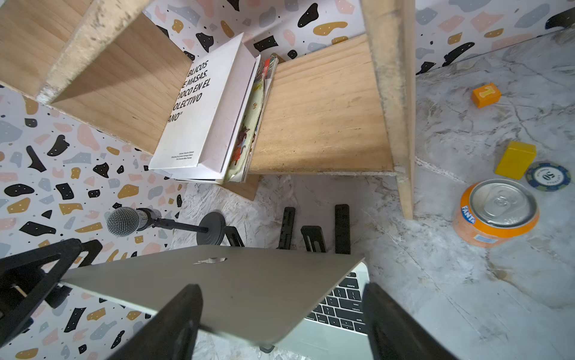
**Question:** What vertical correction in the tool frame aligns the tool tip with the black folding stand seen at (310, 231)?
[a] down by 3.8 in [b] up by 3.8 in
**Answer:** a

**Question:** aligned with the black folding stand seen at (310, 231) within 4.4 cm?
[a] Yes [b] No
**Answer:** b

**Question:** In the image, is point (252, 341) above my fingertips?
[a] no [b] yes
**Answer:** a

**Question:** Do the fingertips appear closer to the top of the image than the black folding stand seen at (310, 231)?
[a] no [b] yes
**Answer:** a

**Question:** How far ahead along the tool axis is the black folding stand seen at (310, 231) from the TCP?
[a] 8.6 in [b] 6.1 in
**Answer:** b

